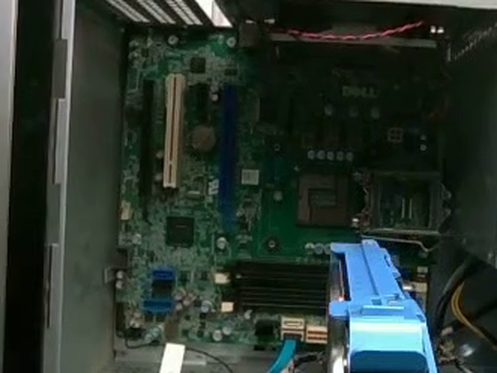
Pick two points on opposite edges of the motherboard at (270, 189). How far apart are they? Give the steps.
Physical size ≈ 24.8 cm
Endpoints: (121, 183), (446, 197)
Size in pixels = √((446 − 121)² + (197 − 183)²) = 325 px
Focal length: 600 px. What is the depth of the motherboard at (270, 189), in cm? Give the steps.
Depth = focal length × physical size ÷ size in pixels = 600 × 24.8 ÷ 325 = 45.8 cm
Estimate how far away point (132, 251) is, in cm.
45.8
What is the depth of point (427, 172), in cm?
44.8
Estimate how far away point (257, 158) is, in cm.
46.0
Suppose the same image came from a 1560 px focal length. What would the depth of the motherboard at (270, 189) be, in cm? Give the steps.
Depth = focal length × physical size ÷ size in pixels = 1560 × 24.8 ÷ 325 = 119.0 cm
